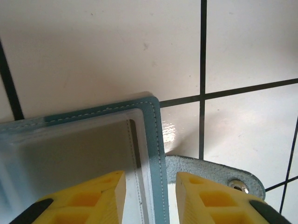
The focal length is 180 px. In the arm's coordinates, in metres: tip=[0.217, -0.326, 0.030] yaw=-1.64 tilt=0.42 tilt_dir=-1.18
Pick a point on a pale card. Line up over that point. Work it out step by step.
Pale card: pixel (70, 149)
Spot straight below the gripper: (140, 163)
Offset right in the image ≈ -0.036 m
Offset up in the image ≈ 0.016 m
Image right, in the arm's axes = (cos(yaw), sin(yaw)) = (cos(-1.64), sin(-1.64)) = (-0.069, -0.998)
Image up, in the arm's axes = (-sin(yaw), cos(yaw)) = (0.998, -0.069)
Move = offset right * image right + offset up * image up = -0.036 * (-0.069, -0.998) + 0.016 * (0.998, -0.069) = (0.018, 0.035) m
Goal = tip + move = (0.217, -0.326) + (0.018, 0.035) = (0.235, -0.291) m
Distance to move = sqrt(0.018^2 + 0.035^2) = 0.039 m
Lined up before the move (within 0.02 m)? 0.039 >= 0.02, so no
